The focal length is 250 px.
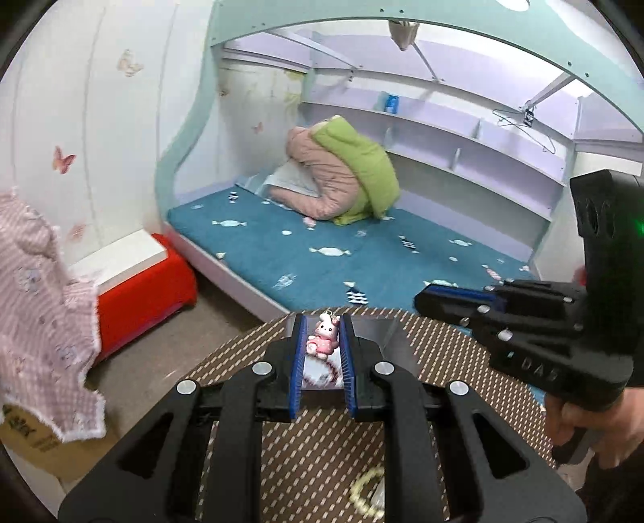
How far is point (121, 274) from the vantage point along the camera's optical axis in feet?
2.558

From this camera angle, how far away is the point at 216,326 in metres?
1.128

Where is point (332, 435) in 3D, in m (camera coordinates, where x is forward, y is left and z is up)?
(0.226, -0.012, -0.197)

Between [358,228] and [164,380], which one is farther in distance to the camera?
[358,228]

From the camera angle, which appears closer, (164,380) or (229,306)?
(164,380)

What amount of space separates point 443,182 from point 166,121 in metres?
1.646

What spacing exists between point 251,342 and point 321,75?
1.930 metres

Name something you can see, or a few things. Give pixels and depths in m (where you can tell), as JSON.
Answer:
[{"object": "round brown dotted table", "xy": [443, 354], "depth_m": 0.339}, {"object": "pink bunny charm", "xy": [323, 336], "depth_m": 0.115}, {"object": "clear tray", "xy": [387, 332]}, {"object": "dark red bead bracelet", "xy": [328, 370]}]

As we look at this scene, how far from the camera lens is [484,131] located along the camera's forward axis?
110.3cm

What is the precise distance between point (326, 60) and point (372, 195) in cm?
117.2

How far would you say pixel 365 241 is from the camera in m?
1.191

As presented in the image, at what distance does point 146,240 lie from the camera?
97.9 centimetres

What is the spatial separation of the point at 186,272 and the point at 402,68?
5.752 ft

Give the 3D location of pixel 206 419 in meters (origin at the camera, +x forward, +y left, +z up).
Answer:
(0.055, 0.034, -0.047)

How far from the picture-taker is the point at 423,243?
4.165 feet

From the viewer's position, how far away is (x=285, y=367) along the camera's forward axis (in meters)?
0.074

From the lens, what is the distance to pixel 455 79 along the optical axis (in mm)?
1043

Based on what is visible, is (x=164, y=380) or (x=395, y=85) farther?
(x=395, y=85)
